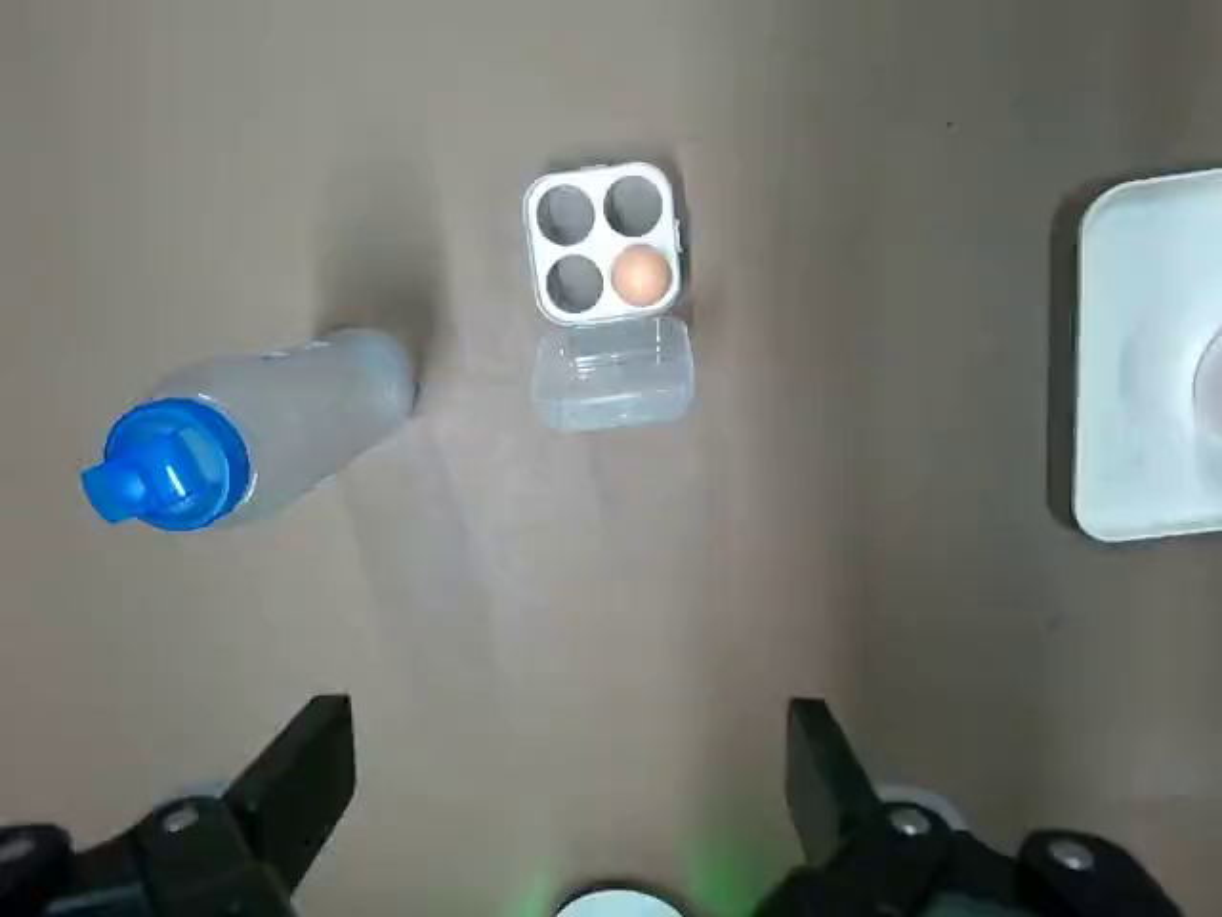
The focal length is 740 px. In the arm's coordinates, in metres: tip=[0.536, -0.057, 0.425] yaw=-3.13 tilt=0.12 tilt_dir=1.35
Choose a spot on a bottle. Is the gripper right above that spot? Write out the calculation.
Bottle: pixel (235, 434)
Going straight down, the gripper lands at: (627, 403)
Offset right in the image ≈ -0.176 m
Offset up in the image ≈ 0.022 m (measured parallel to the ground, though from here the point appears below the landing spot)
Image right, in the arm's axes = (cos(yaw), sin(yaw)) = (cos(-3.13), sin(-3.13)) = (-1.000, -0.012)
Image up, in the arm's axes = (-sin(yaw), cos(yaw)) = (0.012, -1.000)
Move = offset right · image right + offset up · image up = -0.176 · (-1.000, -0.012) + 0.022 · (0.012, -1.000) = (0.176, -0.020) m
Target = tip + move = (0.536, -0.057) + (0.176, -0.020) = (0.712, -0.077) m
Length of the move = √(0.176² + (-0.020)²) = 0.177 m
Lined up (within 0.02 m)? 0.177 ≥ 0.02, so no
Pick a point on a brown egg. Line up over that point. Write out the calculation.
Brown egg: pixel (642, 272)
Going straight down, the gripper lands at: (627, 403)
Offset right in the image ≈ 0.012 m
Offset up in the image ≈ 0.097 m
Image right, in the arm's axes = (cos(yaw), sin(yaw)) = (cos(-3.13), sin(-3.13)) = (-1.000, -0.012)
Image up, in the arm's axes = (-sin(yaw), cos(yaw)) = (0.012, -1.000)
Move = offset right · image right + offset up · image up = 0.012 · (-1.000, -0.012) + 0.097 · (0.012, -1.000) = (-0.011, -0.097) m
Target = tip + move = (0.536, -0.057) + (-0.011, -0.097) = (0.525, -0.154) m
Length of the move = √((-0.011)² + (-0.097)²) = 0.098 m
Lined up before the move (within 0.02 m)? 0.098 ≥ 0.02, so no
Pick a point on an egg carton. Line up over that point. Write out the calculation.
Egg carton: pixel (587, 214)
Going straight down, the gripper lands at: (627, 403)
Offset right in the image ≈ -0.026 m
Offset up in the image ≈ 0.137 m
Image right, in the arm's axes = (cos(yaw), sin(yaw)) = (cos(-3.13), sin(-3.13)) = (-1.000, -0.012)
Image up, in the arm's axes = (-sin(yaw), cos(yaw)) = (0.012, -1.000)
Move = offset right · image right + offset up · image up = -0.026 · (-1.000, -0.012) + 0.137 · (0.012, -1.000) = (0.028, -0.137) m
Target = tip + move = (0.536, -0.057) + (0.028, -0.137) = (0.564, -0.194) m
Length of the move = √(0.028² + (-0.137)²) = 0.140 m
Lined up before the move (within 0.02 m)? 0.140 ≥ 0.02, so no
